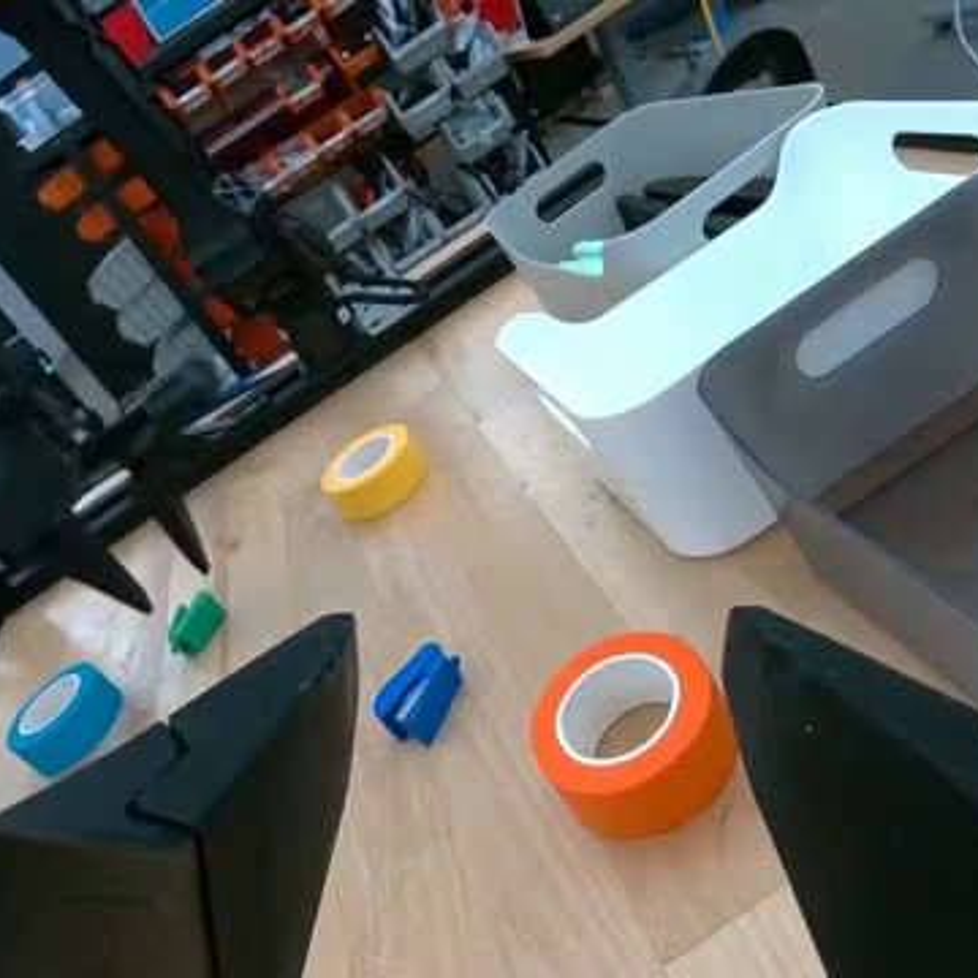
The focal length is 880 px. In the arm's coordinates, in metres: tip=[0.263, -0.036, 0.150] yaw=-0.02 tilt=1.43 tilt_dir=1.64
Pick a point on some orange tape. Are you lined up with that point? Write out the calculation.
Orange tape: pixel (634, 791)
Spot straight below the gripper: below the picture
Gap right in the picture ≈ -0.033 m
Gap up in the picture ≈ 0.091 m
Picture right, in the arm's axes = (cos(yaw), sin(yaw)) = (cos(-0.02), sin(-0.02)) = (1.000, -0.020)
Picture up, in the arm's axes = (-sin(yaw), cos(yaw)) = (0.020, 1.000)
Move = gap right * picture right + gap up * picture up = -0.033 * (1.000, -0.020) + 0.091 * (0.020, 1.000) = (-0.031, 0.092) m
Goal = tip + move = (0.263, -0.036) + (-0.031, 0.092) = (0.232, 0.056) m
Distance to move = sqrt((-0.031)^2 + 0.092^2) = 0.097 m
Lined up (within 0.02 m)? 0.097 >= 0.02, so no
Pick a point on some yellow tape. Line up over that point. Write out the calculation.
Yellow tape: pixel (376, 474)
Spot straight below the gripper: below the picture
Gap right in the picture ≈ -0.140 m
Gap up in the picture ≈ 0.360 m
Picture right, in the arm's axes = (cos(yaw), sin(yaw)) = (cos(-0.02), sin(-0.02)) = (1.000, -0.020)
Picture up, in the arm's axes = (-sin(yaw), cos(yaw)) = (0.020, 1.000)
Move = gap right * picture right + gap up * picture up = -0.140 * (1.000, -0.020) + 0.360 * (0.020, 1.000) = (-0.133, 0.363) m
Goal = tip + move = (0.263, -0.036) + (-0.133, 0.363) = (0.130, 0.327) m
Distance to move = sqrt((-0.133)^2 + 0.363^2) = 0.387 m
Lined up already (within 0.02 m)? 0.387 >= 0.02, so no
